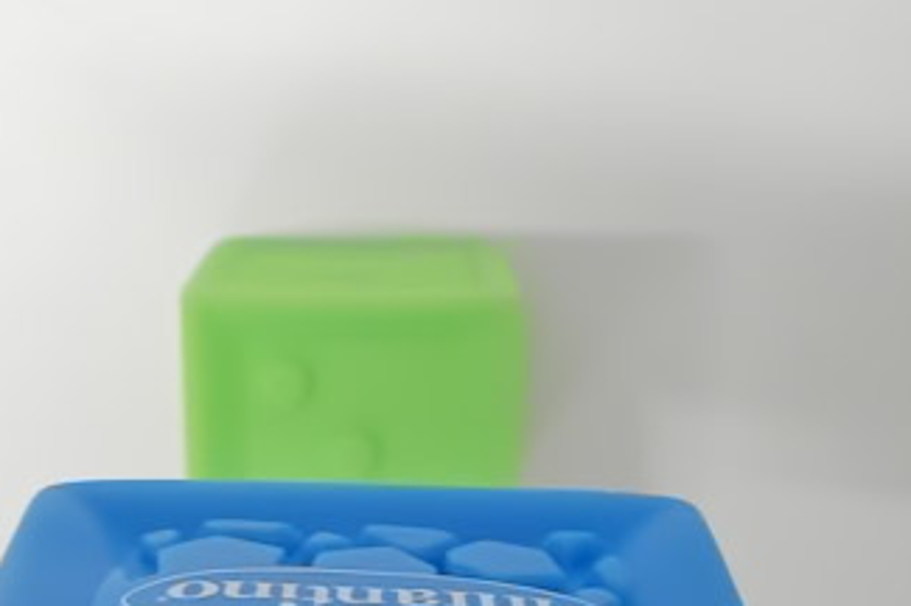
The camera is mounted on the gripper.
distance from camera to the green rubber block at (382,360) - 22.2 cm
